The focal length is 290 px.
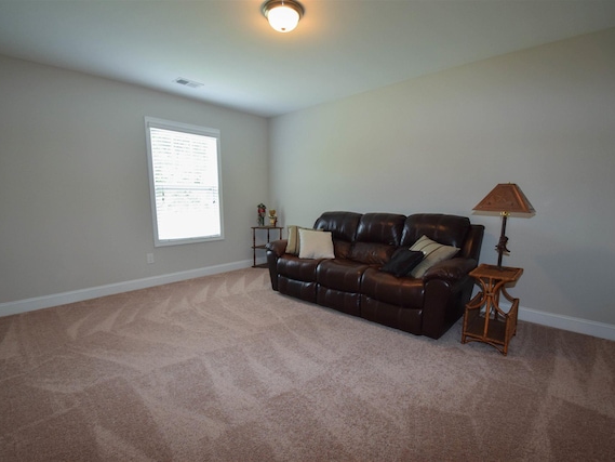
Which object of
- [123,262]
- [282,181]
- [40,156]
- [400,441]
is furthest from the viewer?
[282,181]

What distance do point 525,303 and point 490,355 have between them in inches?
40.5

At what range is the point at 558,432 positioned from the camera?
1470 millimetres

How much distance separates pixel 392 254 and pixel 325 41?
2220 mm

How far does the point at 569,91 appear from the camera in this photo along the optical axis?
2497 millimetres

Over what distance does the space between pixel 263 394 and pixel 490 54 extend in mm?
3626

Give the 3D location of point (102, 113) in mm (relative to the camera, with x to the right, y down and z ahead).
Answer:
(-2435, -1399, 3495)

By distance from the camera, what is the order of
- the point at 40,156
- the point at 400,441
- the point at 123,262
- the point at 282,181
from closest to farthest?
the point at 400,441
the point at 40,156
the point at 123,262
the point at 282,181

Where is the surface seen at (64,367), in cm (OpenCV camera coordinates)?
(-175, 99, 213)

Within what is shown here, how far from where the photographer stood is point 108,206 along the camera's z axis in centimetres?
362

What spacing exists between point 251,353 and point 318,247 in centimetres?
154

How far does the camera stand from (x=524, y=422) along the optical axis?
5.04ft

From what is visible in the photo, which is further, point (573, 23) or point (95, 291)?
point (95, 291)

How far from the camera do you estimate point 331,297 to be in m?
3.05

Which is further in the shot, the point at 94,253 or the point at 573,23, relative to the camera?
the point at 94,253

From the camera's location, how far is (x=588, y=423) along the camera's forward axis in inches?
59.6

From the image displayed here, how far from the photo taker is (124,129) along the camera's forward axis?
12.1ft

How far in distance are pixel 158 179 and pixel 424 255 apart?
354 centimetres

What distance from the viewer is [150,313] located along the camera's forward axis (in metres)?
3.10

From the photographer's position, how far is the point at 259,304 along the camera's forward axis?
3.32 m

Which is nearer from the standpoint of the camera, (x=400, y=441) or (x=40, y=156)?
(x=400, y=441)

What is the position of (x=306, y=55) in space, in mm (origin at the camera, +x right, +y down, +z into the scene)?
(-6, -1735, 2846)

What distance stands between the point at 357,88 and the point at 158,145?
2.78m
